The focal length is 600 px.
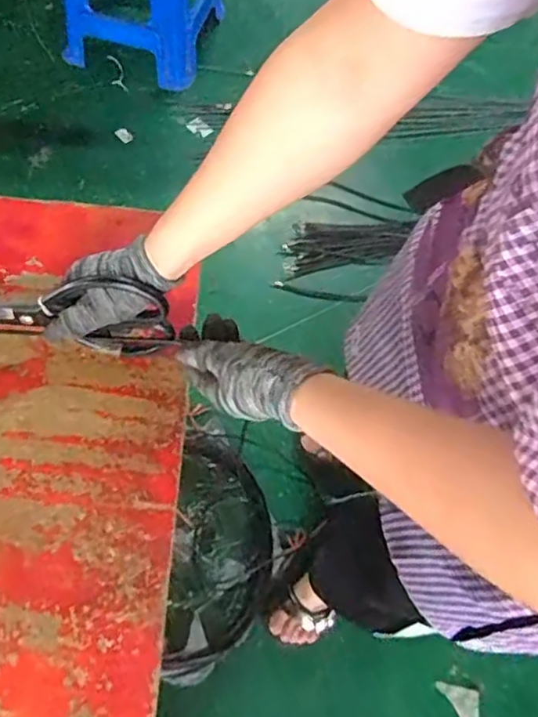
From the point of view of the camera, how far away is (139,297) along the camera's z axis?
472 millimetres

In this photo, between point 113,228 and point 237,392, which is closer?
point 237,392

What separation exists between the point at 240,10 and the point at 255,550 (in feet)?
4.786

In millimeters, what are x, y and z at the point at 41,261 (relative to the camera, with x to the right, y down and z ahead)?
(-233, -102, 579)

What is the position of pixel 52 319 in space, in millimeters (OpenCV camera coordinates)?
(-185, -37, 493)

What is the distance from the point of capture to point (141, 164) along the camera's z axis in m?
1.537

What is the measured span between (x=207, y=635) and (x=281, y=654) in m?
0.163

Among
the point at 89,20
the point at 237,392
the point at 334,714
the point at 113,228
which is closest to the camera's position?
the point at 237,392

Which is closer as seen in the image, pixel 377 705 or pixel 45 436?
pixel 45 436

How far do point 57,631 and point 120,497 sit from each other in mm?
102

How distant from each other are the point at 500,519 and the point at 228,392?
19.4cm

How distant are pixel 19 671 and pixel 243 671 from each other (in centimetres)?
85.6

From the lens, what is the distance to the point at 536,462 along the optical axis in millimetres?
329

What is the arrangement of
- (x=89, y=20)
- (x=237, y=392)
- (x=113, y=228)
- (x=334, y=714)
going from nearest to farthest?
(x=237, y=392), (x=113, y=228), (x=334, y=714), (x=89, y=20)

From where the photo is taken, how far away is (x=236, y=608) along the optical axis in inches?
47.09

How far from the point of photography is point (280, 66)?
36.6 cm

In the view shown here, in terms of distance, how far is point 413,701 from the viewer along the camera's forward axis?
4.093 feet

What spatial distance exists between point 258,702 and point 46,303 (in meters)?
0.991

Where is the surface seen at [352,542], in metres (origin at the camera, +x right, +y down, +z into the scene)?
(0.138, 0.313, 1.220)

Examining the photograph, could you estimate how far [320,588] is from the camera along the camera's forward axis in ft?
3.935

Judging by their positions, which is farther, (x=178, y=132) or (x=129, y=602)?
(x=178, y=132)

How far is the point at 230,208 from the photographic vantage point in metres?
0.423

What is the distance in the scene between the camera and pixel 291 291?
57.71 inches
